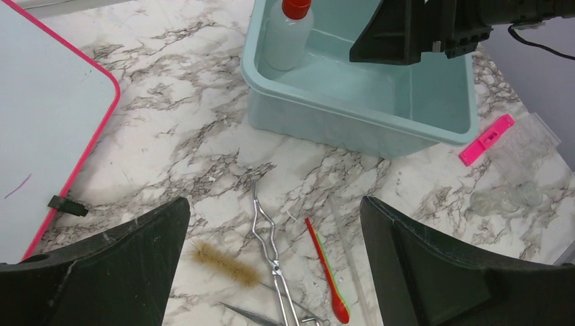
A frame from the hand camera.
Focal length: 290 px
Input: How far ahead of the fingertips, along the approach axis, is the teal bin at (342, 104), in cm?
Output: about 16.9 centimetres
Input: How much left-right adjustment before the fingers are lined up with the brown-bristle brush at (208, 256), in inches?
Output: 3.7 inches to the left
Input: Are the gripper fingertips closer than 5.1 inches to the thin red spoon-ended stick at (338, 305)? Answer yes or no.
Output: no
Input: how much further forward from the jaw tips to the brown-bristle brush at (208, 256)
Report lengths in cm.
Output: about 6.9 centimetres
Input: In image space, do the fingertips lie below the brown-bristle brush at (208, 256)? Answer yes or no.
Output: no
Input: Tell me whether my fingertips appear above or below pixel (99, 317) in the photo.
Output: above
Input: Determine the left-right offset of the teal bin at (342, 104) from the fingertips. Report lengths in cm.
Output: 6.4 centimetres to the right
